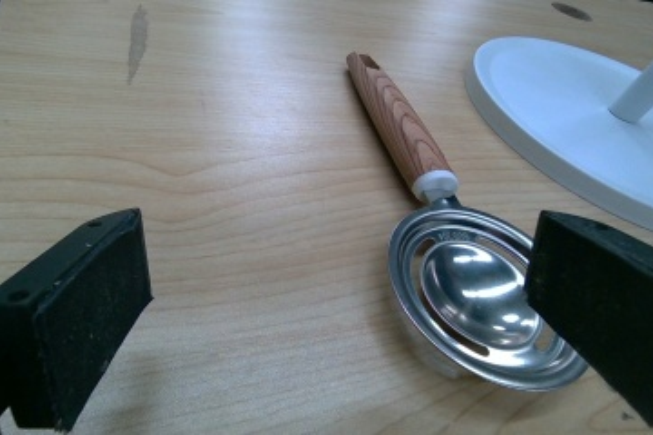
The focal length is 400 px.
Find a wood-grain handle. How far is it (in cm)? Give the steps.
Position in the image: (409, 140)
Edge pixels: (381, 136), (415, 115)
Apparent size = sqrt((415 - 381)**2 + (136 - 115)**2) = 40 px
True size ~ 1.8 cm
Distance = focal length * true size / apparent size = 400 * 1.8 / 40 = 18.0 cm
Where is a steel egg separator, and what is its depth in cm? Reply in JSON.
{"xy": [459, 252], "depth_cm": 14.4}
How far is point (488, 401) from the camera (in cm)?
12.4
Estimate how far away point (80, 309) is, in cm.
6.5
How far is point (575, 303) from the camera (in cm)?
8.1
